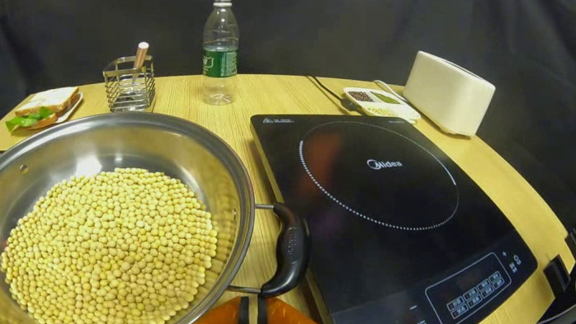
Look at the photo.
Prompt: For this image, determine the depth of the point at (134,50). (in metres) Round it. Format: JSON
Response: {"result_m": 0.58}

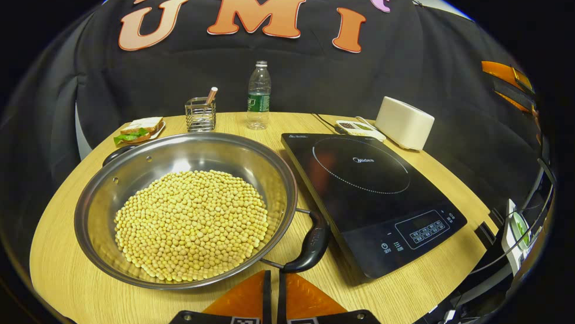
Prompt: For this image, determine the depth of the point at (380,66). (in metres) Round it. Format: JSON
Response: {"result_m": 0.69}

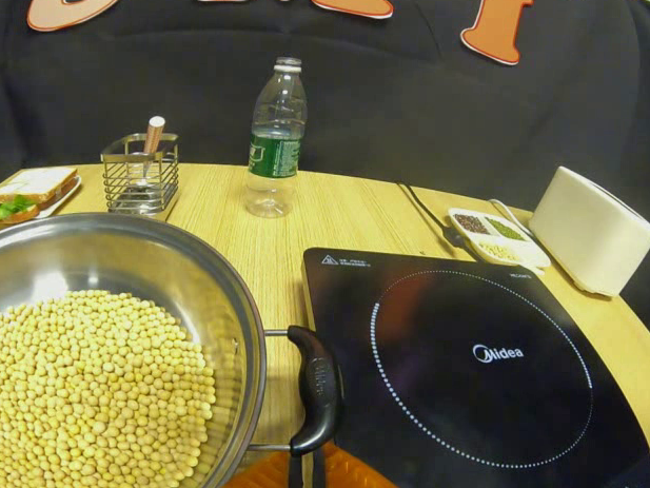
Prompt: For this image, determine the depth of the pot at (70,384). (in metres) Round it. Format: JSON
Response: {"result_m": 0.16}

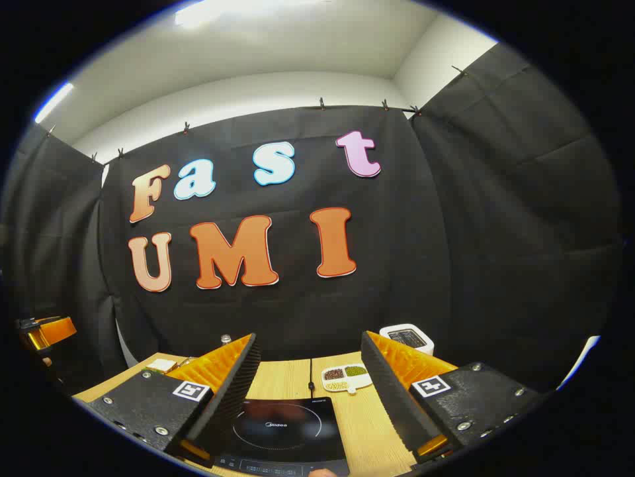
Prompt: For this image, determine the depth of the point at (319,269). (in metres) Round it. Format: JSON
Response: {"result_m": 0.86}

